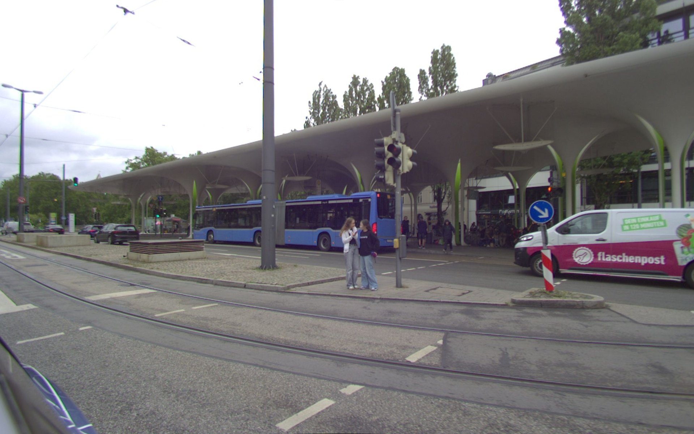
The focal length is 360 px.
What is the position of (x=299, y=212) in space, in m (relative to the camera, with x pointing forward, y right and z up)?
(22.10, -2.61, 0.20)

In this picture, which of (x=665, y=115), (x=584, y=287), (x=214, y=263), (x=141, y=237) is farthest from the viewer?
(x=141, y=237)

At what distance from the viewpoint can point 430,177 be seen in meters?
42.2

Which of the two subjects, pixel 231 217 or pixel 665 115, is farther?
pixel 231 217

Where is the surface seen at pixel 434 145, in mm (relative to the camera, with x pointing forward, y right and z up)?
(23700, 6097, 4453)

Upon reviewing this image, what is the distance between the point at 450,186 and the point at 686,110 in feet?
45.1

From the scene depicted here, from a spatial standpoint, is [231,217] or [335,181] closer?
[231,217]

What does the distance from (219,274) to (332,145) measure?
13.6 metres

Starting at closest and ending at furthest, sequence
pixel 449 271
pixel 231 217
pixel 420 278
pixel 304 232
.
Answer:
pixel 420 278, pixel 449 271, pixel 304 232, pixel 231 217

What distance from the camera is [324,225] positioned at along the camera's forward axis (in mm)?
19481

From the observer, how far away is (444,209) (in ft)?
175

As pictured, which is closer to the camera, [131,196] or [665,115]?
[665,115]

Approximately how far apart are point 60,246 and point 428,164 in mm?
32589

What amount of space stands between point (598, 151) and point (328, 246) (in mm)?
20457

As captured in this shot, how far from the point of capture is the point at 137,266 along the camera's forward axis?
39.4 ft

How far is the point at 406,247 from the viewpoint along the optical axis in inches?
311

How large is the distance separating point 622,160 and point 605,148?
31.5 ft

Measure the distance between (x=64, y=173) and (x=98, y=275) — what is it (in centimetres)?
6786

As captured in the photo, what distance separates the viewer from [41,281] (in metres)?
9.61

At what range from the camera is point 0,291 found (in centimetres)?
823

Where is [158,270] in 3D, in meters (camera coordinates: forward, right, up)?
(10.86, -5.52, -1.60)

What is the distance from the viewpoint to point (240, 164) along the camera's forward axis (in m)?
27.7

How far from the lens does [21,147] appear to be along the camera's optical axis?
3509 cm
